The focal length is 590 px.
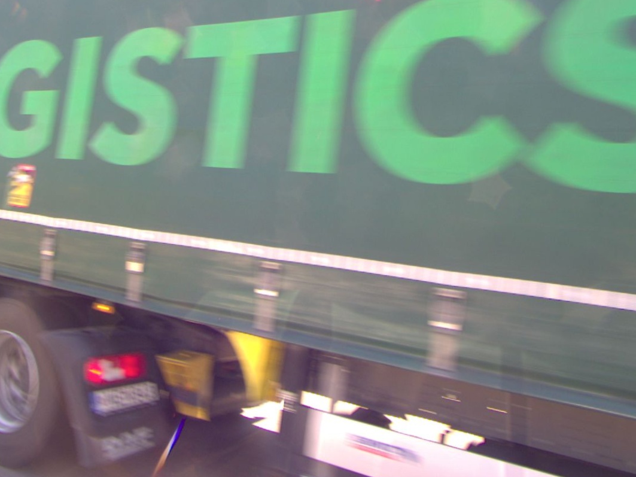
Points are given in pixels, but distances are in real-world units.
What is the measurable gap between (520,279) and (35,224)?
8.48 feet

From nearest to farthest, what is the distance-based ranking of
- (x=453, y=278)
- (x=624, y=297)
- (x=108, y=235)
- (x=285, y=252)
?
(x=624, y=297)
(x=453, y=278)
(x=285, y=252)
(x=108, y=235)

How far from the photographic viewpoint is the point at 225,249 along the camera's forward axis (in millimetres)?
2700

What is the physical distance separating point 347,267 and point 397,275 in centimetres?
20

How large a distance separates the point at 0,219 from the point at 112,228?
91cm

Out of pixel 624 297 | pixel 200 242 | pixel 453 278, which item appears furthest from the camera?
pixel 200 242

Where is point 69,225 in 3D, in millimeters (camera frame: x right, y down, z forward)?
(-1386, -66, 3156)

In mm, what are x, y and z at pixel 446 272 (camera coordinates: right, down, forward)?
(465, 121, 2224)

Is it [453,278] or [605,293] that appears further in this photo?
[453,278]

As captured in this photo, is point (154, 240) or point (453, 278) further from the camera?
point (154, 240)

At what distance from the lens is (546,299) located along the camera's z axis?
6.97ft

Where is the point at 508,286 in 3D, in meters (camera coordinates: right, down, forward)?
(0.66, 0.16, 2.18)

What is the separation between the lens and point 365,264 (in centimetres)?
235

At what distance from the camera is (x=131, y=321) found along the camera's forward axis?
3796 mm

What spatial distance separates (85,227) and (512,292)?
2181 mm

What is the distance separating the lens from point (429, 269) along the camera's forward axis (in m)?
2.25

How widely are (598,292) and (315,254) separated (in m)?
1.02

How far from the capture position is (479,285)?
219 centimetres

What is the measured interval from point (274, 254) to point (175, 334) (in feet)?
2.95

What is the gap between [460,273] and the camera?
220 cm

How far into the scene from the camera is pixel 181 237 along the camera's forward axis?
9.26 ft

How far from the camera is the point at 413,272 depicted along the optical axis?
2.25m

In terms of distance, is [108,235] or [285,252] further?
[108,235]
